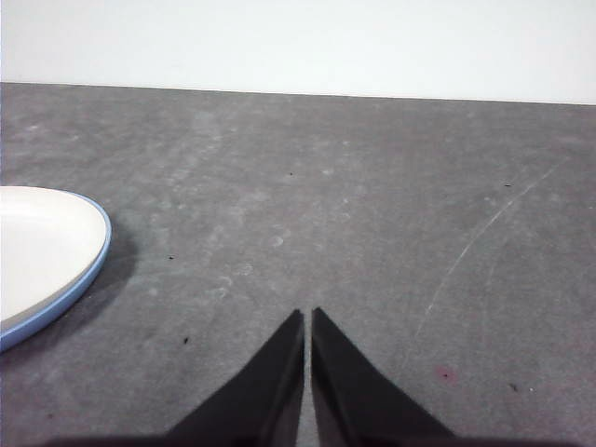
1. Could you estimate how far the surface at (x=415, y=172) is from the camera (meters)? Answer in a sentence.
In camera coordinates, the surface at (x=415, y=172) has a depth of 0.464 m.
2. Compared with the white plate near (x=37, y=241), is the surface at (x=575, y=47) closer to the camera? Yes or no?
no
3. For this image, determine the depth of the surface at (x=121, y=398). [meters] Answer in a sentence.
The camera sees the surface at (x=121, y=398) at a depth of 0.232 m.
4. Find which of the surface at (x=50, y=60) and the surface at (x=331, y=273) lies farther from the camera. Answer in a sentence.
Of the surface at (x=50, y=60) and the surface at (x=331, y=273), the one sitting further away is the surface at (x=50, y=60).
